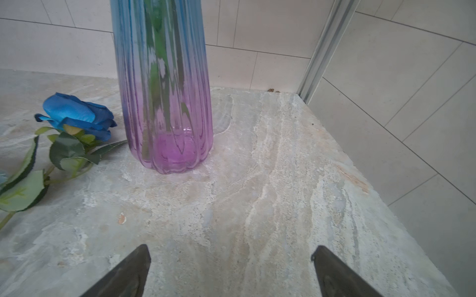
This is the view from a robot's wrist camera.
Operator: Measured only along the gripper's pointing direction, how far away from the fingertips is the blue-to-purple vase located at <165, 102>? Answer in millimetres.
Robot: Measured along the approach axis, the fingertips are short of the blue-to-purple vase located at <165, 102> by 107 millimeters.
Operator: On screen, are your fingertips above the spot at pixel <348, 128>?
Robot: No.
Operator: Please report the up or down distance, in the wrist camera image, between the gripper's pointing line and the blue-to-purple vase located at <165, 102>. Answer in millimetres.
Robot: Aligning the fingers with the blue-to-purple vase located at <165, 102>, as seen in the wrist camera, takes a vertical move of 57 millimeters up.
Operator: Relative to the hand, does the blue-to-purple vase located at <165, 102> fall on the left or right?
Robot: Relative to my fingers, the blue-to-purple vase located at <165, 102> is on my left.
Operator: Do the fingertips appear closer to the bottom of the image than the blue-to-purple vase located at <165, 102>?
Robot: Yes.
